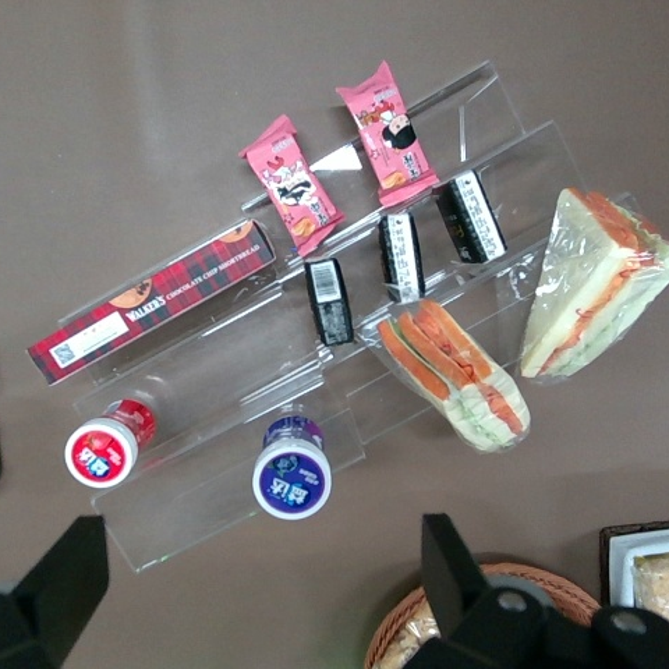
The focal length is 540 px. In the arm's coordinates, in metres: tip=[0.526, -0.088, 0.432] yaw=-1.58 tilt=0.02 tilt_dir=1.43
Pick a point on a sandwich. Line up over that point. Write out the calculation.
Sandwich: pixel (608, 264)
Going straight down, the gripper lands at: (305, 334)
Offset right in the image ≈ 0.196 m
Offset up in the image ≈ 0.072 m
Image right, in the arm's axes = (cos(yaw), sin(yaw)) = (cos(-1.58), sin(-1.58)) = (-0.009, -1.000)
Image up, in the arm's axes = (-sin(yaw), cos(yaw)) = (1.000, -0.009)
Move = offset right * image right + offset up * image up = 0.196 * (-0.009, -1.000) + 0.072 * (1.000, -0.009) = (0.070, -0.197) m
Goal = tip + move = (0.526, -0.088) + (0.070, -0.197) = (0.596, -0.285) m
Distance to move = sqrt(0.070^2 + (-0.197)^2) = 0.209 m
Already lined up (within 0.02 m)? 0.209 >= 0.02, so no
